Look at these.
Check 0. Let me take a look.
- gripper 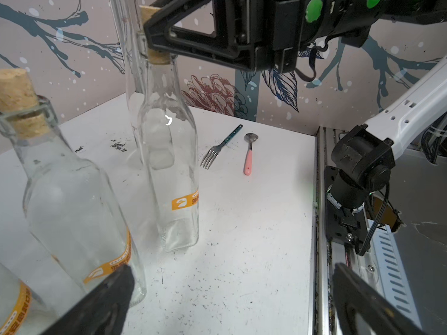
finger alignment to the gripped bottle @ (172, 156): 5.4 centimeters left, then 0.5 centimeters up
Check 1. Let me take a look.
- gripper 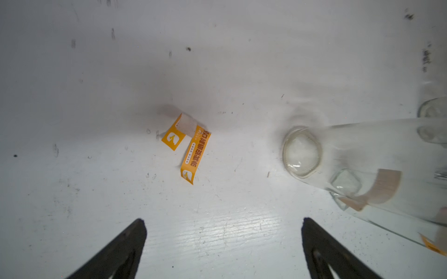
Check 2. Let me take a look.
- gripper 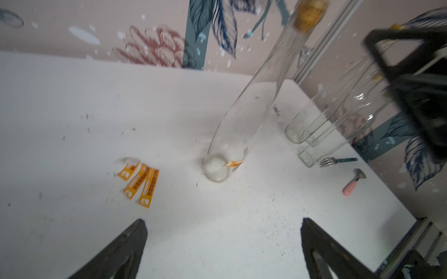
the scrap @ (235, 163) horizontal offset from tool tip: 2.5 centimeters right
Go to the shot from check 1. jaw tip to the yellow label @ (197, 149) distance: 11.4 centimeters
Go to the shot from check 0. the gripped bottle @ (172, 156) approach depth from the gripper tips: 10.5 centimeters
